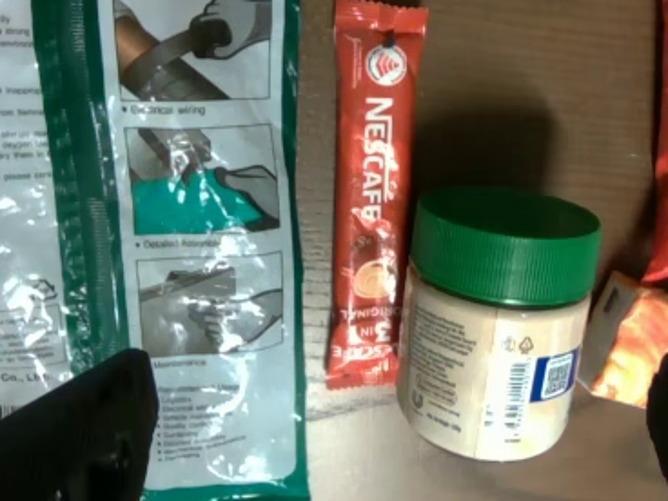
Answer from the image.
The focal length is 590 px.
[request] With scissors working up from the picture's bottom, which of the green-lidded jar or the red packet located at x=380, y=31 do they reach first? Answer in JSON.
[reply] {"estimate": "the green-lidded jar"}
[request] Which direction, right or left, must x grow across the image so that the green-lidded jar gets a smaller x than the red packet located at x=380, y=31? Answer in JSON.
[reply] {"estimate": "left"}
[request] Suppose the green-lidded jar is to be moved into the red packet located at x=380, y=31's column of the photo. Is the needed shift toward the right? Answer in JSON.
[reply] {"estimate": "no"}
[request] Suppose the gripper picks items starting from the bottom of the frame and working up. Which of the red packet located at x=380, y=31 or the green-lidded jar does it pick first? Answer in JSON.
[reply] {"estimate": "the green-lidded jar"}
